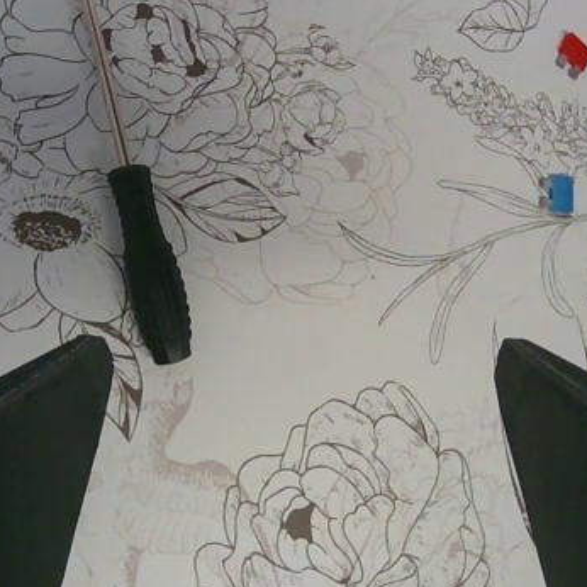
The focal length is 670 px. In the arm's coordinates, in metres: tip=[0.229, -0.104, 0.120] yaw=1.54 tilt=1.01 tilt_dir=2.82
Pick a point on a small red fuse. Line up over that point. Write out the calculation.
Small red fuse: at (574, 55)
Where the gripper would land: (178, 337)
Gap right in the picture ≈ 0.209 m
Gap up in the picture ≈ 0.142 m
Picture right, in the arm's axes = (cos(yaw), sin(yaw)) = (cos(1.54), sin(1.54)) = (0.031, 1.000)
Picture up, in the arm's axes = (-sin(yaw), cos(yaw)) = (-1.000, 0.031)
Move = gap right · picture right + gap up · picture up = 0.209 · (0.031, 1.000) + 0.142 · (-1.000, 0.031) = (-0.136, 0.213) m
Target = tip + move = (0.229, -0.104) + (-0.136, 0.213) = (0.093, 0.109) m
Distance to move = √((-0.136)² + 0.213²) = 0.253 m
Lined up to begin with (within 0.02 m)? 0.253 ≥ 0.02, so no
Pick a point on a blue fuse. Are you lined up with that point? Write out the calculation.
Blue fuse: at (555, 199)
Where the gripper would land: (178, 337)
Gap right in the picture ≈ 0.194 m
Gap up in the picture ≈ 0.065 m
Picture right, in the arm's axes = (cos(yaw), sin(yaw)) = (cos(1.54), sin(1.54)) = (0.031, 1.000)
Picture up, in the arm's axes = (-sin(yaw), cos(yaw)) = (-1.000, 0.031)
Move = gap right · picture right + gap up · picture up = 0.194 · (0.031, 1.000) + 0.065 · (-1.000, 0.031) = (-0.059, 0.196) m
Target = tip + move = (0.229, -0.104) + (-0.059, 0.196) = (0.170, 0.092) m
Distance to move = √((-0.059)² + 0.196²) = 0.205 m
Lined up (within 0.02 m)? 0.205 ≥ 0.02, so no
